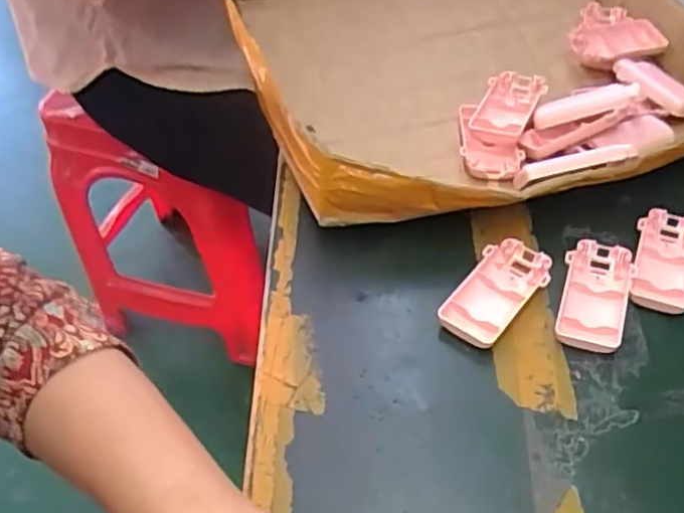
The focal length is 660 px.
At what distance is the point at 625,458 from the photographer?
1.236ft

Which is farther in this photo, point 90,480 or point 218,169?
point 218,169

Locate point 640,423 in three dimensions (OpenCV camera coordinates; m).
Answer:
(0.194, 0.108, 0.393)

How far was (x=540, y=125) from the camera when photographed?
0.578 meters

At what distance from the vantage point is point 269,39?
70.0cm

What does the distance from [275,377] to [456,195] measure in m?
0.183

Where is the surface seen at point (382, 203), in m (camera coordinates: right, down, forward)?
(0.033, -0.035, 0.491)

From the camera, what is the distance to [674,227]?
0.507 metres

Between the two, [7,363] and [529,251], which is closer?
[7,363]

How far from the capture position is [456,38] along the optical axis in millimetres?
726

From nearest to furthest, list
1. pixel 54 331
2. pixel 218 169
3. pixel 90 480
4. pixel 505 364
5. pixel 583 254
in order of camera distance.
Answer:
pixel 90 480, pixel 54 331, pixel 505 364, pixel 583 254, pixel 218 169

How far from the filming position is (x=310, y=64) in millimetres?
684

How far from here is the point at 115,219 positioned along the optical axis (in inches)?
63.94

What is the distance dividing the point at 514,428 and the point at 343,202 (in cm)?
20.2

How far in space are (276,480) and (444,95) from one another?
40.4 cm

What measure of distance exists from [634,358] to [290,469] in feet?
0.807

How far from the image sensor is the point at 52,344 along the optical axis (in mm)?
335

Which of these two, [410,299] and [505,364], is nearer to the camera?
[505,364]

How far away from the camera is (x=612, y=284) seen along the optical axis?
0.473 metres

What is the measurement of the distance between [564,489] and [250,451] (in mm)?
193

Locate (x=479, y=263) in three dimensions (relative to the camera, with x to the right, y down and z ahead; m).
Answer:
(0.103, 0.006, 0.483)

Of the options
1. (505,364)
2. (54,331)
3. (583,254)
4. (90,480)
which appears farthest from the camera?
(583,254)

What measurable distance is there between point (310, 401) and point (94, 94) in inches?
28.89
